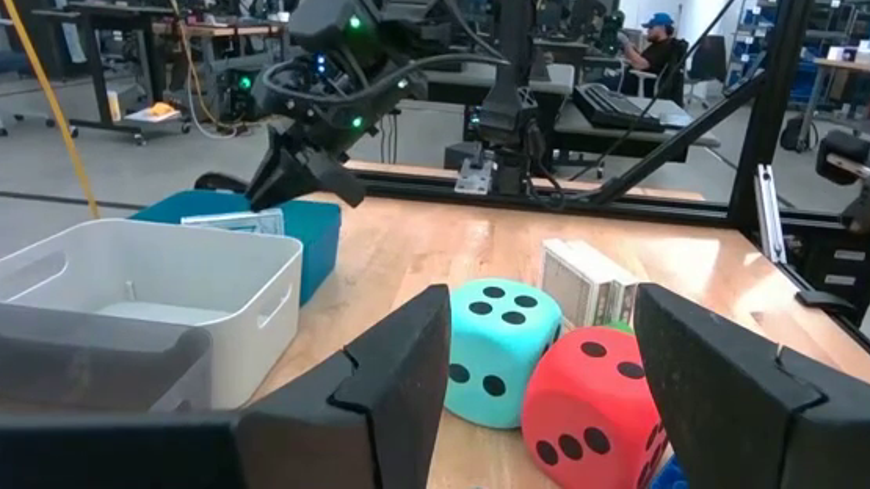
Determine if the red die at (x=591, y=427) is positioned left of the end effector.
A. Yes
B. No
B
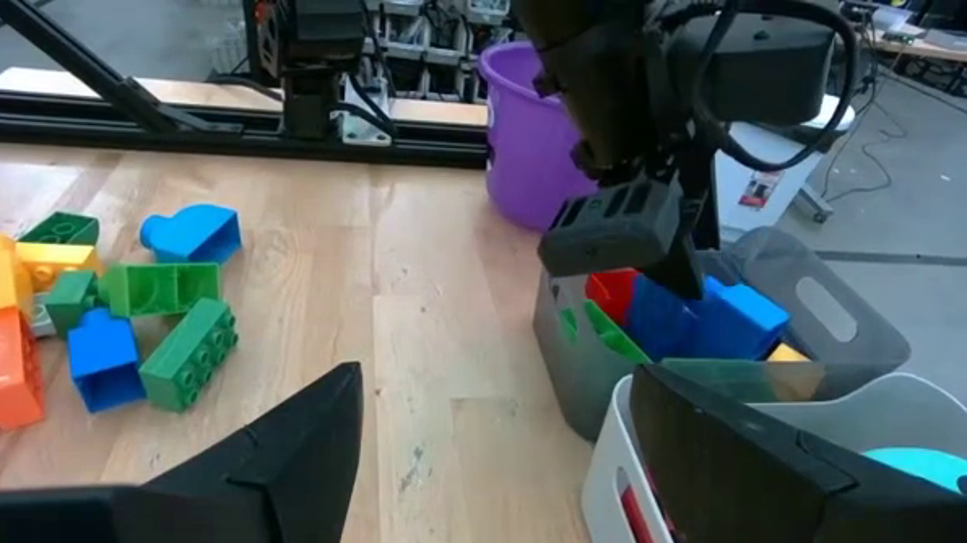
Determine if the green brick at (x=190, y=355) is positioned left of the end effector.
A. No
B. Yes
B
